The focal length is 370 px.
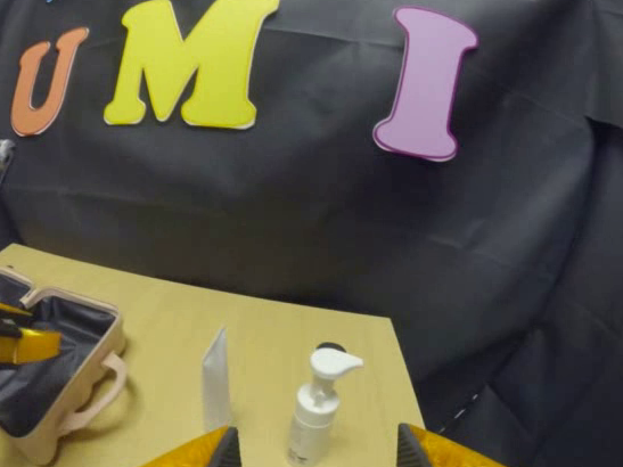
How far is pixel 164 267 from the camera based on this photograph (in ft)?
2.386

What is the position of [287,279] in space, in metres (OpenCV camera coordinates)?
(-0.049, 0.105, 0.718)

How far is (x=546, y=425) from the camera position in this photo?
0.607m

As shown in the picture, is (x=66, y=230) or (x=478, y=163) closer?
(x=478, y=163)

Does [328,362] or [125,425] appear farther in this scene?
[125,425]

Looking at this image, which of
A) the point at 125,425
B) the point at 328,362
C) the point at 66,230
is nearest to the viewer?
the point at 328,362

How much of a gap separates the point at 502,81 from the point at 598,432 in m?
0.856

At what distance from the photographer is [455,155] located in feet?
2.003

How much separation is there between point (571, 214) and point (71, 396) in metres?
1.004

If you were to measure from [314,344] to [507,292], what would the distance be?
18.12 inches

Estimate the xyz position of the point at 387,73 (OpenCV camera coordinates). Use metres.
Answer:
(0.126, -0.314, 0.549)

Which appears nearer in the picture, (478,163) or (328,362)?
(328,362)

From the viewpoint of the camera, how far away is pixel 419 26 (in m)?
0.516

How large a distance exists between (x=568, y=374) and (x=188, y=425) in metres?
0.793

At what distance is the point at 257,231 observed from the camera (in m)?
0.678

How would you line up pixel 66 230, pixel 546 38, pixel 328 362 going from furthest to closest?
pixel 66 230 > pixel 546 38 > pixel 328 362

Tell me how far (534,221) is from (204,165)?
2.236ft

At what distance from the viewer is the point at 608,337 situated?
0.536 meters

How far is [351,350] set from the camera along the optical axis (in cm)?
61.5

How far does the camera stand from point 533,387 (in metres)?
0.686

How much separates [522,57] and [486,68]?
0.367ft

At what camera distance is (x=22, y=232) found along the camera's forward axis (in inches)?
29.21

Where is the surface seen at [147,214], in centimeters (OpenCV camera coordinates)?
(-33.6, -5.1, 68.5)
